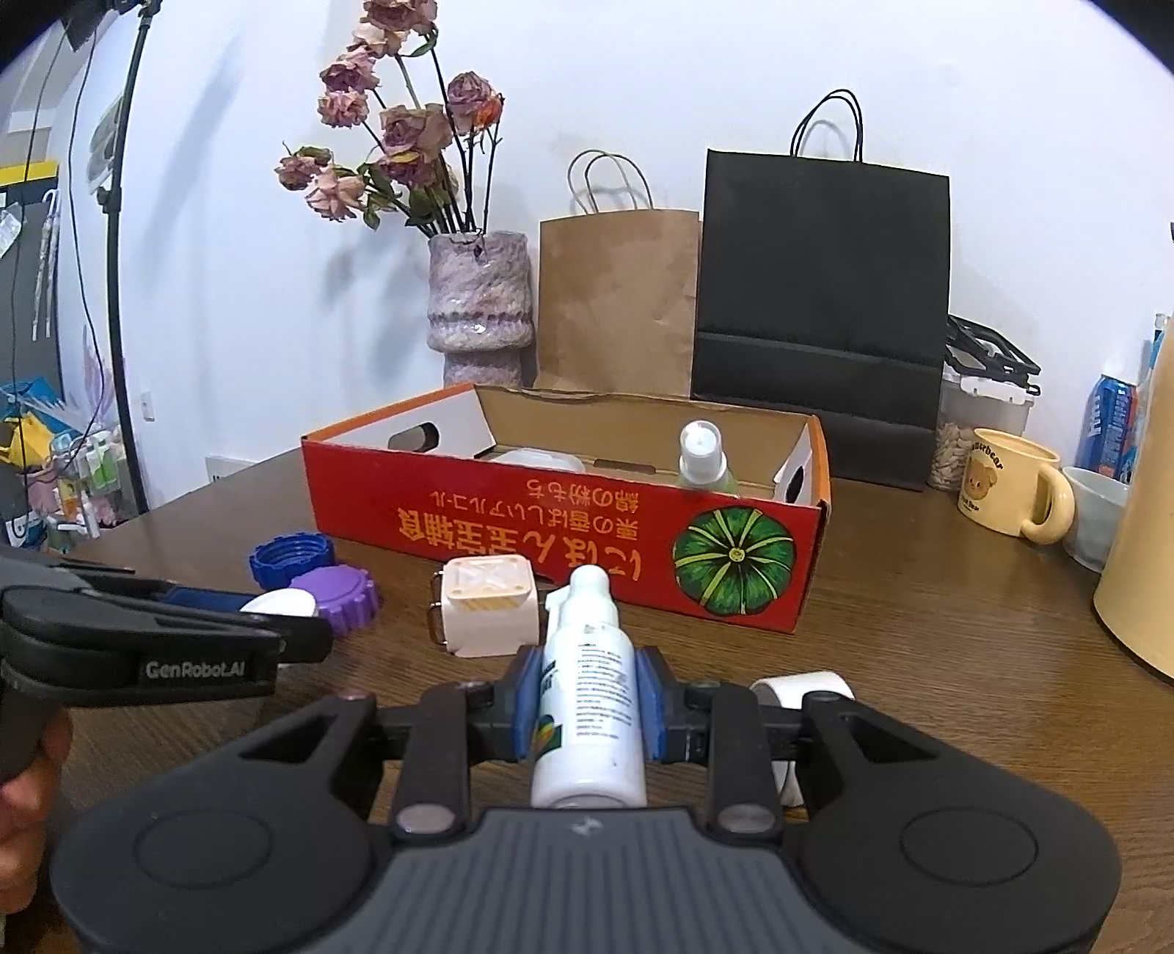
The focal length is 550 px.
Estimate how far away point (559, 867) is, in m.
0.05
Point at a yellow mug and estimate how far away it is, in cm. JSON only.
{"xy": [1017, 492], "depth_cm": 37.0}
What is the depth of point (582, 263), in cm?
59.8
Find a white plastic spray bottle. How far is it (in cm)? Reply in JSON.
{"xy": [588, 746], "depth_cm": 10.1}
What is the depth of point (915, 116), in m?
0.41
